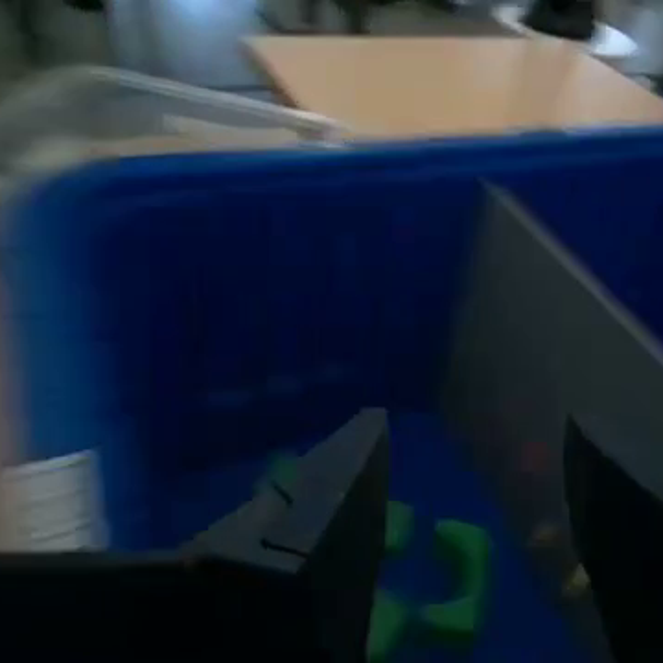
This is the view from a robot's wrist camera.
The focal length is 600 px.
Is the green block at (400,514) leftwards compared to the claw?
yes

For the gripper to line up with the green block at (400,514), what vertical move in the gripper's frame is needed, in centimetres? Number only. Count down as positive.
17.1

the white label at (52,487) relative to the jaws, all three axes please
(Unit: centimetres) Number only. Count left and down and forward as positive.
(10.1, 3.1, 2.8)

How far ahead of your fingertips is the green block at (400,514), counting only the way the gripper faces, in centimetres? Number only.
20.0

